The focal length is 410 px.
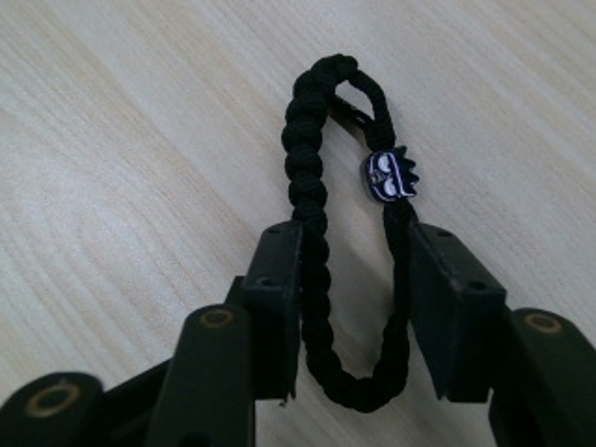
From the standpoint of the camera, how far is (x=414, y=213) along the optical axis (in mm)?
103

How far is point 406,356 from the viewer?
9.5cm

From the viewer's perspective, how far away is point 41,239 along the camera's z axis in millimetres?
119

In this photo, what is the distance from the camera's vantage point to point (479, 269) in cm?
7.2

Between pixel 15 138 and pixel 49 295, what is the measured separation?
0.047 metres

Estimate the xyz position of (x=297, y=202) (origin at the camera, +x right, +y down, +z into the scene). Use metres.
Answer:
(0.000, -0.005, 0.094)

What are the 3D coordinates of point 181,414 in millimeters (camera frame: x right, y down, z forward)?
(-14, 23, 49)

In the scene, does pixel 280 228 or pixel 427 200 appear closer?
pixel 280 228

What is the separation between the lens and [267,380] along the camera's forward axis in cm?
7.2

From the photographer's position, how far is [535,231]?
114mm

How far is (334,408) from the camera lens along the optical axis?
0.112m

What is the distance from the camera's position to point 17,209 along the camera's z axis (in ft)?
0.394

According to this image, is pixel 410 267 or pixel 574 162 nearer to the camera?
pixel 410 267

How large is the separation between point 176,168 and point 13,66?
0.058 m

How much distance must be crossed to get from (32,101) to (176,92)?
0.043 metres

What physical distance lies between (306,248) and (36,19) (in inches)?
4.34
